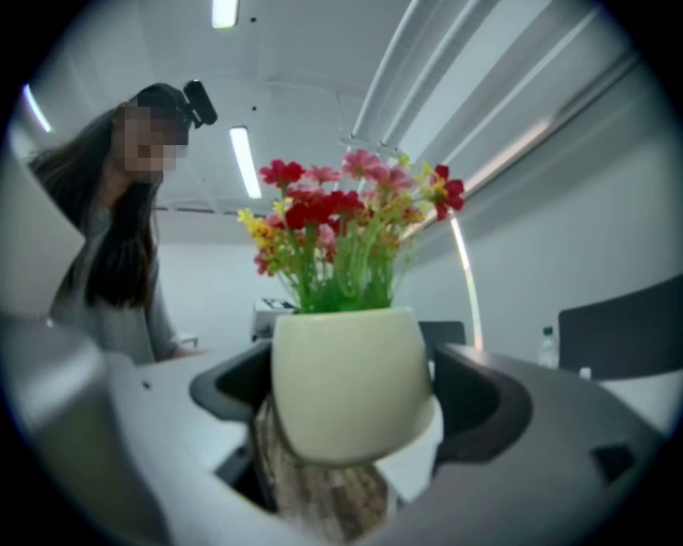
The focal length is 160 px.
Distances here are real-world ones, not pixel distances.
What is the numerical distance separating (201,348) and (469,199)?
13.253 feet

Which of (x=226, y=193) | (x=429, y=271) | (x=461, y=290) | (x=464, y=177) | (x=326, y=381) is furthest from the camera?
(x=226, y=193)

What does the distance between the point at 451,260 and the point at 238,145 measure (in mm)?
2330

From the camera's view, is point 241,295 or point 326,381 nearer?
point 326,381

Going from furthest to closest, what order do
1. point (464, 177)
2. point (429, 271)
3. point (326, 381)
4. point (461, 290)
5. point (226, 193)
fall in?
point (226, 193)
point (429, 271)
point (461, 290)
point (464, 177)
point (326, 381)

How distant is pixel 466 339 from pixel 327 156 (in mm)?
2705

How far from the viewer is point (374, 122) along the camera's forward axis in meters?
0.642

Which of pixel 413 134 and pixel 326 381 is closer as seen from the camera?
pixel 326 381

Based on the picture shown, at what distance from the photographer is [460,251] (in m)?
0.921

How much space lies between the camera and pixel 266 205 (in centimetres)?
327.3

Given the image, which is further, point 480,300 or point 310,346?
point 480,300

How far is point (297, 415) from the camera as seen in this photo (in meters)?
0.066

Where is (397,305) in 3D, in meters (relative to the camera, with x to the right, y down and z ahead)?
(0.571, 0.379, 1.649)

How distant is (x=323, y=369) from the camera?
0.229 ft

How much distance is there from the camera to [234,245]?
3.083 meters

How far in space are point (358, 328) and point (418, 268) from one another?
142.4 cm

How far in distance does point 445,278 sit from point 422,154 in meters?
0.858

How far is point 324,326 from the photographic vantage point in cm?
7.5

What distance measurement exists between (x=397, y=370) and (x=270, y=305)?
0.203 meters

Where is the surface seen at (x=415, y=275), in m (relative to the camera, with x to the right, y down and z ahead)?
(0.648, 0.050, 1.386)

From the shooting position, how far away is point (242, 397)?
0.213 feet

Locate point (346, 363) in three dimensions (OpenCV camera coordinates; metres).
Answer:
(0.001, 0.044, 0.070)

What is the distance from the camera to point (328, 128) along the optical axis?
169.0 cm
